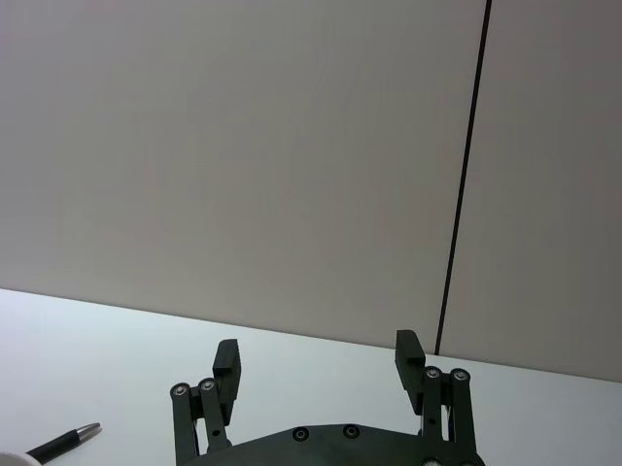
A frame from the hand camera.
Query: How far apart are the surface at (x=519, y=161) and the surface at (x=372, y=114) in real space, point to point?
Result: 132 mm
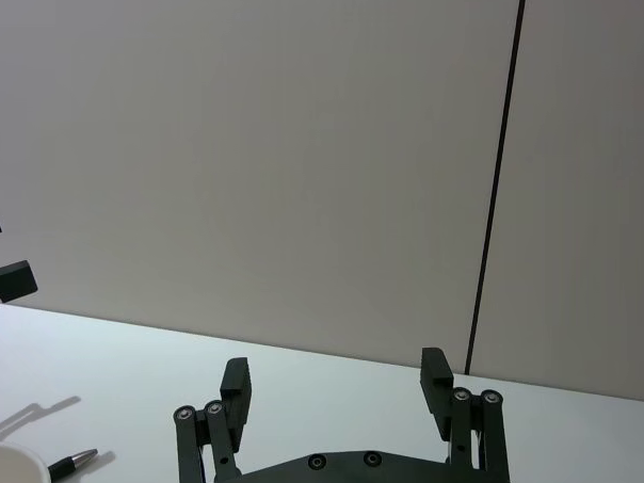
Query: How far apart are the surface at (x=625, y=71) and the surface at (x=470, y=31) in real space, point to point?
Result: 110 mm
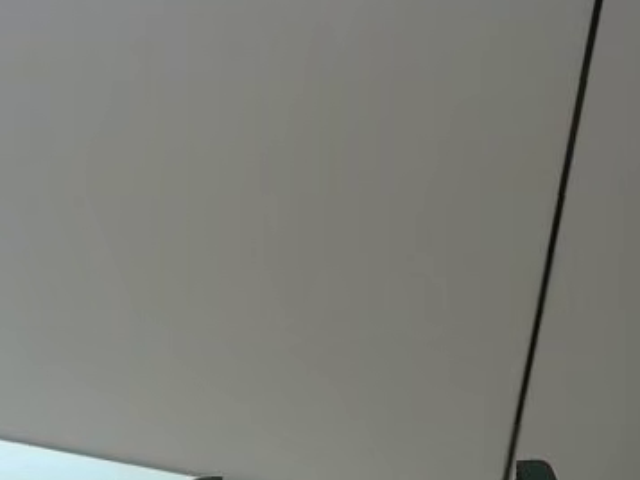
Query: How far apart are the surface at (x=31, y=111) and the surface at (x=637, y=122) in real space, point to point?
Result: 337 mm
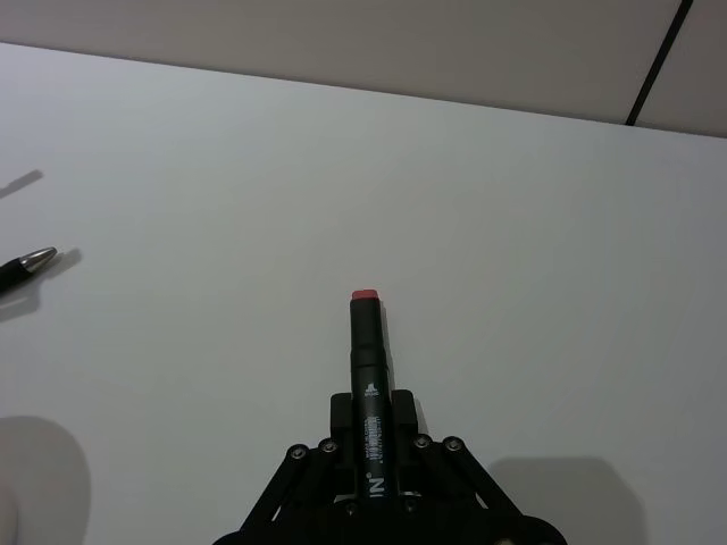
Query: How far apart are the surface at (x=139, y=277) and the surface at (x=662, y=75) in real space, point to point?
Result: 292 mm
